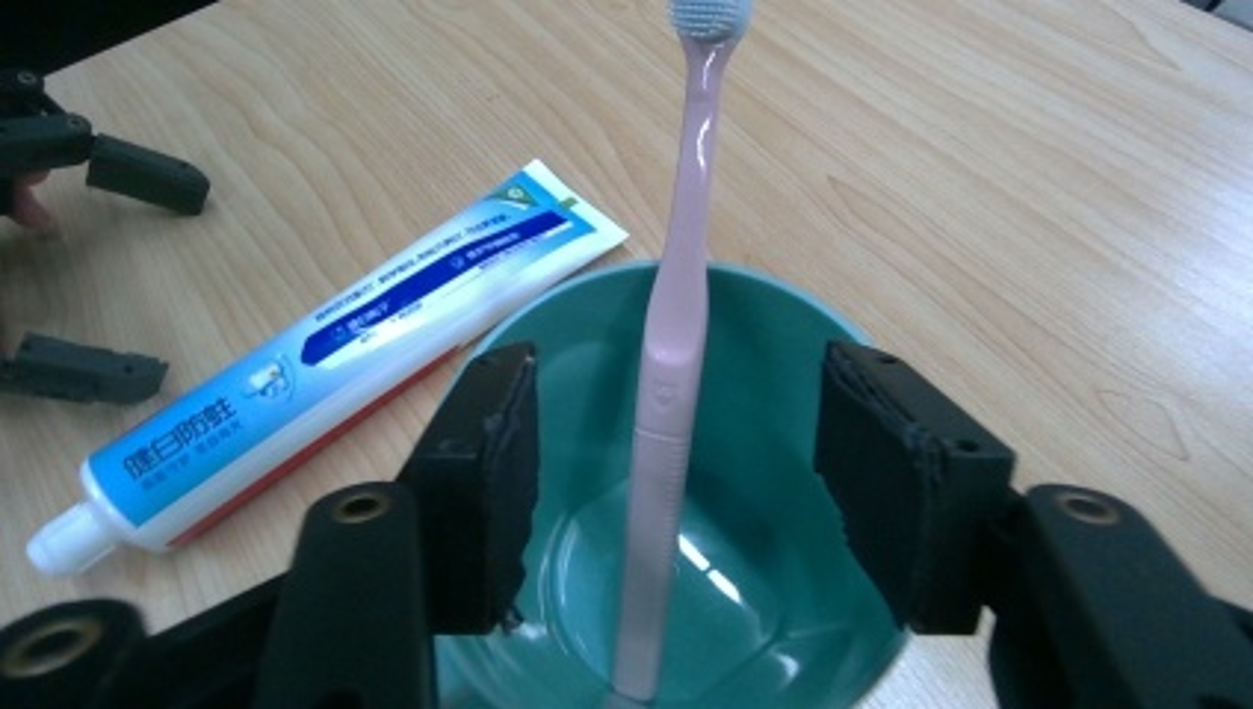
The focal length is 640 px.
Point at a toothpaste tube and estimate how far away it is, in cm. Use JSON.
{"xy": [205, 453], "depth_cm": 19.1}
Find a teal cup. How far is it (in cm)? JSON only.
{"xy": [784, 639], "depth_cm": 17.4}
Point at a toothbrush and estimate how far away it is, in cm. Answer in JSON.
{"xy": [645, 577], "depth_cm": 13.5}
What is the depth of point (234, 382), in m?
0.200
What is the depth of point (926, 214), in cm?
25.6
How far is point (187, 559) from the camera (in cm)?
20.9
